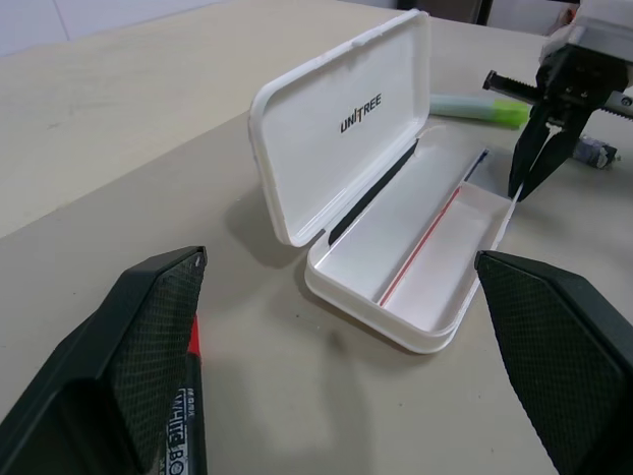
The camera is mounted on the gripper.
**Judging from the image, how far is the point at (320, 409) from the point at (380, 393)? (Unit: centimeters)**
approx 2.8 cm

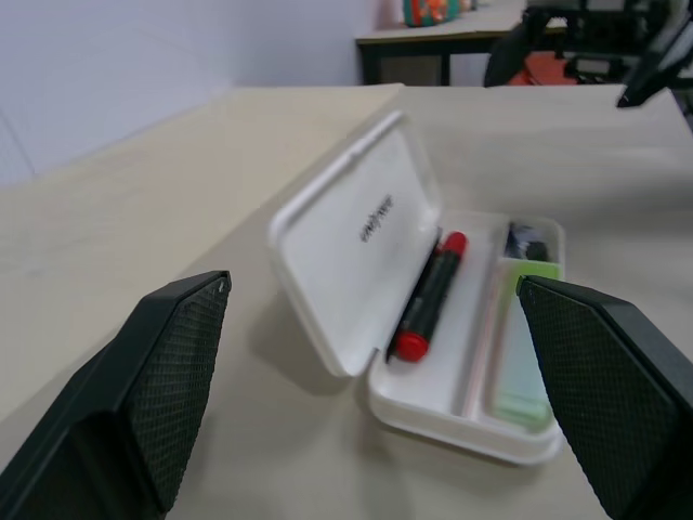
**Judging from the image, how far is the point at (323, 245) from the point at (318, 242)? (Unit: centimeters)**
approx 0.3 cm

